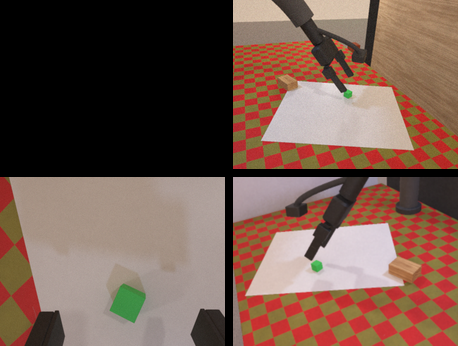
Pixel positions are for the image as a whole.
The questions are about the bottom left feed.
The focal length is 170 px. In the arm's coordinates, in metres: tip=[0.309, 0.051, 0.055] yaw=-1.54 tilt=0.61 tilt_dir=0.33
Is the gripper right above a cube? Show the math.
Cube: at (128, 302)
Spot straight below the gripper: (132, 307)
Error right in the image ≈ -0.003 m
Error up in the image ≈ 0.003 m
Image right, in the arm's axes = (cos(yaw), sin(yaw)) = (cos(-1.54), sin(-1.54)) = (0.031, -1.000)
Image up, in the arm's axes = (-sin(yaw), cos(yaw)) = (1.000, 0.031)
Move = error right · image right + error up · image up = -0.003 · (0.031, -1.000) + 0.003 · (1.000, 0.031) = (0.003, 0.003) m
New position = tip + move = (0.309, 0.051) + (0.003, 0.003) = (0.312, 0.054) m
Length of the move = √(0.003² + 0.003²) = 0.004 m
Lined up (within 0.02 m)? 0.004 < 0.02, so yes
